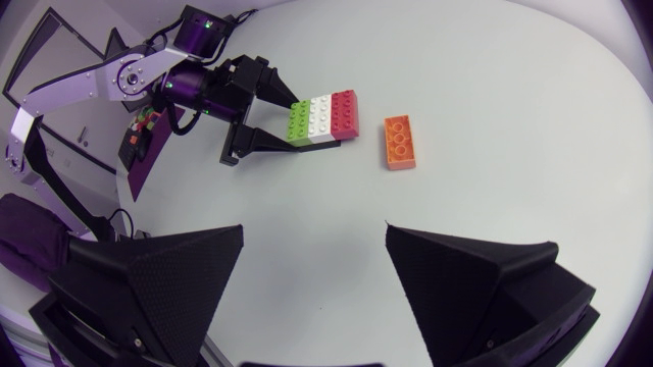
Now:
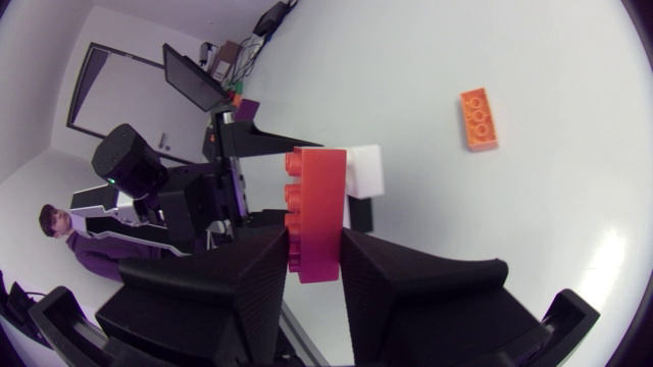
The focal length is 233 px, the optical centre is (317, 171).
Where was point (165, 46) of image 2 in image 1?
[114, 30]
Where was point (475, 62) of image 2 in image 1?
[403, 95]
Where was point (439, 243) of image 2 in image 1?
[355, 252]
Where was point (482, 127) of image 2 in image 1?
[401, 148]
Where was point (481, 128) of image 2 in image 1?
[400, 149]
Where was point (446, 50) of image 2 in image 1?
[377, 82]
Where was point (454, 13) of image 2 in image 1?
[392, 52]
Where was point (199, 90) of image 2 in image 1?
hidden
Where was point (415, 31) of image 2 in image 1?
[352, 63]
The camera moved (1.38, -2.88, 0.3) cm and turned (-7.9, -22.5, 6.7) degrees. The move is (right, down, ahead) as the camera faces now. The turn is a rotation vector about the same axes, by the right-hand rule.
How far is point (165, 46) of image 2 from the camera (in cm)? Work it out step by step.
Same point in image 1: (114, 30)
Lens distortion: too large to triangulate
Depth by eye ≈ 66.5 cm
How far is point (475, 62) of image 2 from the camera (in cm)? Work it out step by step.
Same point in image 1: (403, 95)
Lens distortion: too large to triangulate
Depth by eye ≈ 21.4 cm
